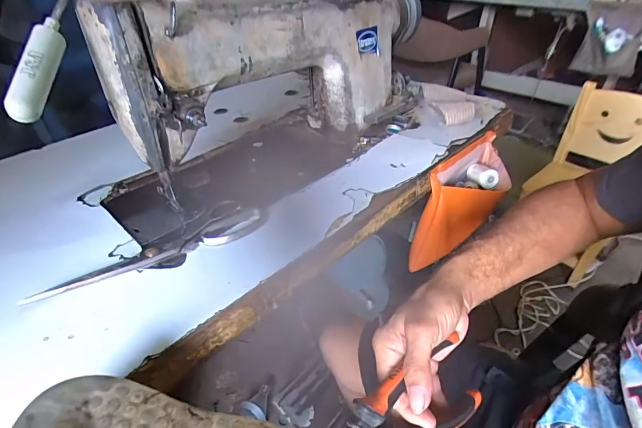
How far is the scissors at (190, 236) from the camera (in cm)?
41.2
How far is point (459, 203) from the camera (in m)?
0.59
